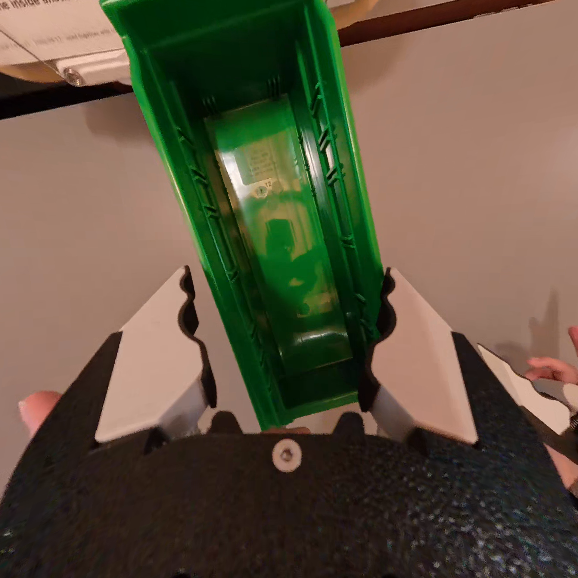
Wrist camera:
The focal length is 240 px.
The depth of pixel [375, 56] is 0.285 meters.
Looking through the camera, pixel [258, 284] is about 0.238 meters away.
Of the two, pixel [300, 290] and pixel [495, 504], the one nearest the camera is pixel [495, 504].
